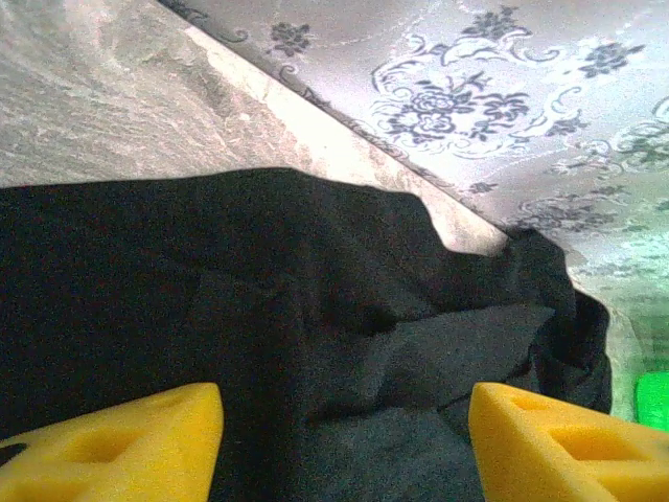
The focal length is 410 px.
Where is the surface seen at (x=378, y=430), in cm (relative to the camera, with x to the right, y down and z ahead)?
(1.3, 5.7, 13.1)

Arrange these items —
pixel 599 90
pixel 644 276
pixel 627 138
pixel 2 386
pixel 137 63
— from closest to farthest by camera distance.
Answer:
pixel 2 386 < pixel 137 63 < pixel 599 90 < pixel 627 138 < pixel 644 276

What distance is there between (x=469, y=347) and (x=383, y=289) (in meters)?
0.056

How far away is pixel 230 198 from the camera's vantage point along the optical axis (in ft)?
0.364

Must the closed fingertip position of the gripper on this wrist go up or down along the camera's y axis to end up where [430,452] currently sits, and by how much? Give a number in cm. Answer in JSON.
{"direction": "down", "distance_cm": 3.6}

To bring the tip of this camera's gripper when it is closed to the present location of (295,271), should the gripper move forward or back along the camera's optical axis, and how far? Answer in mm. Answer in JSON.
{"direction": "forward", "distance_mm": 25}

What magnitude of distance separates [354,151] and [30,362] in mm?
114

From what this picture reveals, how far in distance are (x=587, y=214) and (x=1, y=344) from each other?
233 mm

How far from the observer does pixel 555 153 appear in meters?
0.156

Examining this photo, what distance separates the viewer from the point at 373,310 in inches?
5.55

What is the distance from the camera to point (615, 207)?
195mm

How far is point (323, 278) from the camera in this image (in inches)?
5.09

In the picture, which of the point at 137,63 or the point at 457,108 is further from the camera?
the point at 457,108

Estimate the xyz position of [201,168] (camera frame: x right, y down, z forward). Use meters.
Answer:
(-0.036, -0.022, 0.107)

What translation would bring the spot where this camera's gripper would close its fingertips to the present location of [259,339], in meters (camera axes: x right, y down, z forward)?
(-0.022, -0.012, 0.014)

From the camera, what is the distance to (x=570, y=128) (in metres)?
0.140

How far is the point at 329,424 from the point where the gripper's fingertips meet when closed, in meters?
0.031

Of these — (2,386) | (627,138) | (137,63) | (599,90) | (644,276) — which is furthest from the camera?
(644,276)

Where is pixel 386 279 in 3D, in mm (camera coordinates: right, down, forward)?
(17, 10, 147)

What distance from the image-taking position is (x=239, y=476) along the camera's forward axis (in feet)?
0.327

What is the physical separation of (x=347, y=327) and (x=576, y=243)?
18.7 centimetres

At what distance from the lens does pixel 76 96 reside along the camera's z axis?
0.289ft

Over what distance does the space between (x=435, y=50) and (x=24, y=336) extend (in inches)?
4.66

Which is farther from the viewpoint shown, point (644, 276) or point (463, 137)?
point (644, 276)

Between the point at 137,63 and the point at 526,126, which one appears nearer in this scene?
the point at 137,63

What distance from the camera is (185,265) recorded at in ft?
0.331

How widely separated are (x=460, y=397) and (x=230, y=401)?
10.3 cm
